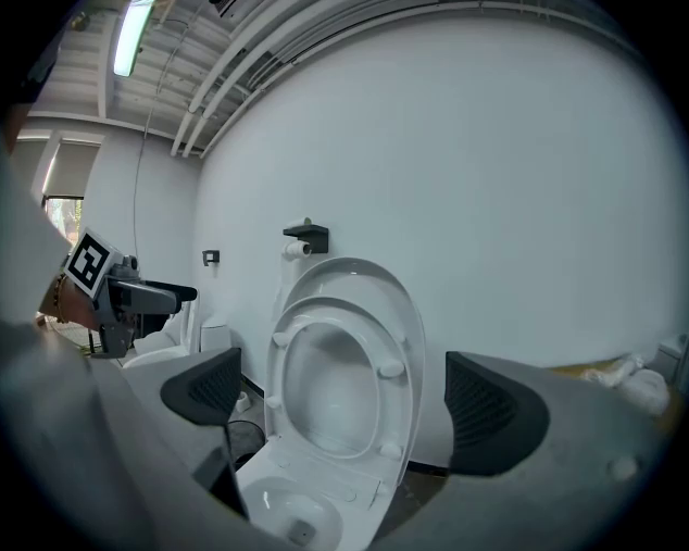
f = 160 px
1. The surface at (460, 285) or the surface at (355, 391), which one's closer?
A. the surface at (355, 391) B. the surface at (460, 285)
A. the surface at (355, 391)
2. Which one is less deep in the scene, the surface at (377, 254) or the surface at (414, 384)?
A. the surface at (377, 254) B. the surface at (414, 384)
B. the surface at (414, 384)
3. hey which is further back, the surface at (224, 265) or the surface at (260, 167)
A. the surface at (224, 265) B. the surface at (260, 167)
A. the surface at (224, 265)
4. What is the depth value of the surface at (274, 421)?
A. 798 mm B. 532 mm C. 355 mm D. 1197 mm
C. 355 mm
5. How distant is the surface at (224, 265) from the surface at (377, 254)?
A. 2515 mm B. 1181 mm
B. 1181 mm
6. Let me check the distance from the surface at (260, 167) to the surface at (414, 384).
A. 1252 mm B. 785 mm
A. 1252 mm
